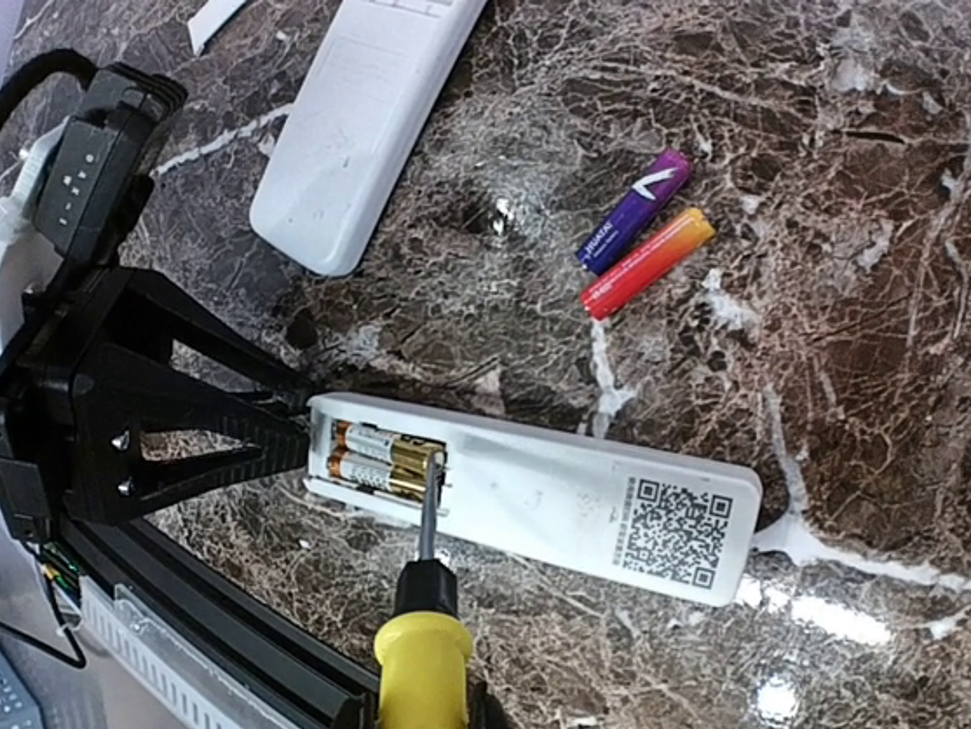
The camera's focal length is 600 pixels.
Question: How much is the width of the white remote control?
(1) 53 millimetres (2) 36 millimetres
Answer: (2)

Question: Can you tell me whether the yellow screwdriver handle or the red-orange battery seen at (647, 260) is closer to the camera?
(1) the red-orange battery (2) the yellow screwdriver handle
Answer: (2)

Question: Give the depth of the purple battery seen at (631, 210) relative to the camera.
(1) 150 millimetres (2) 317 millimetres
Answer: (1)

